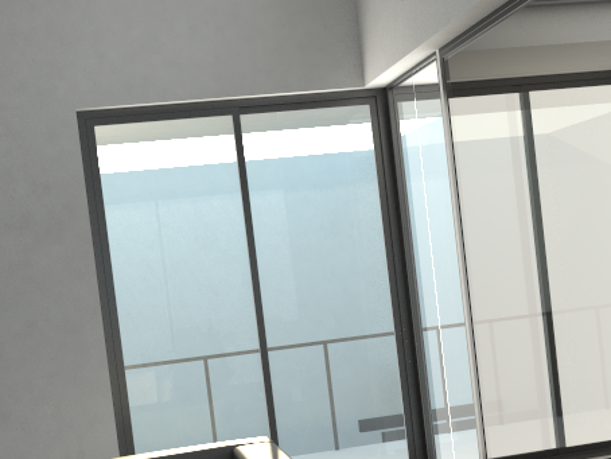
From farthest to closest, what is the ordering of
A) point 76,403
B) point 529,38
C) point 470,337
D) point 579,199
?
point 76,403 → point 470,337 → point 529,38 → point 579,199

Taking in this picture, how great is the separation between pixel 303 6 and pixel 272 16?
218 mm

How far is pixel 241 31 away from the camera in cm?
784

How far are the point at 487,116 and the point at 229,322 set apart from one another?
257 centimetres

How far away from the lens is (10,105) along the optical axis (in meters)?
7.58

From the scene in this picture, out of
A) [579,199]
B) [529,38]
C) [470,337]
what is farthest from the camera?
[470,337]

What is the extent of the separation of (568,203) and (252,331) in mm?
3219

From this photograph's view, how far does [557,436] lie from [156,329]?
3.13 m

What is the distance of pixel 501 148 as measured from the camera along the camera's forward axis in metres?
5.89

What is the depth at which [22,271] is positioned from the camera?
754 cm

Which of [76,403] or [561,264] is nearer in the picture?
[561,264]

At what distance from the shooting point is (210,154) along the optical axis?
787 centimetres

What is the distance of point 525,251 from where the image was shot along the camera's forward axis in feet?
18.7

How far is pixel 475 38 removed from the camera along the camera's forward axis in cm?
612

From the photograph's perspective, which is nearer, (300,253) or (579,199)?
(579,199)

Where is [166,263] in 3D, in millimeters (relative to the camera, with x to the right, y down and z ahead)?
(-893, 222, 7790)

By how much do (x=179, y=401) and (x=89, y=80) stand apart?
2108 mm

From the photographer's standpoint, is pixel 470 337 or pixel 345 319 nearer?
pixel 470 337

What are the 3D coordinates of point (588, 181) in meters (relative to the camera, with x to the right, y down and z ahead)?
(1.17, -0.20, 4.88)

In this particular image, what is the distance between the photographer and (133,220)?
7.77 metres

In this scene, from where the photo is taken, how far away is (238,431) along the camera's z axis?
7.81m

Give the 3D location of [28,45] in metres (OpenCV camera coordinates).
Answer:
(-1.69, -1.12, 7.61)

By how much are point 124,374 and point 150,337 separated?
0.29 metres
